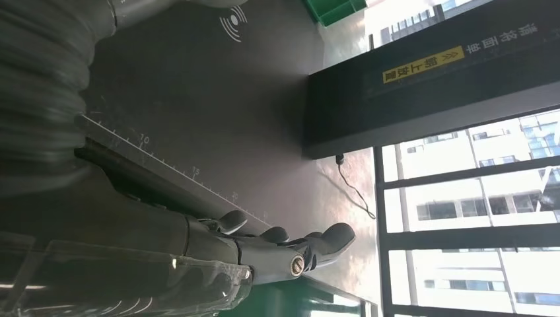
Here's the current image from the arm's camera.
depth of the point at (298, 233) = 0.35 m.
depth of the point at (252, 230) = 0.28 m.
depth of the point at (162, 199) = 0.22 m.
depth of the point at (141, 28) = 0.21 m.
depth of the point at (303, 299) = 0.44 m.
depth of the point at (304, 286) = 0.45 m.
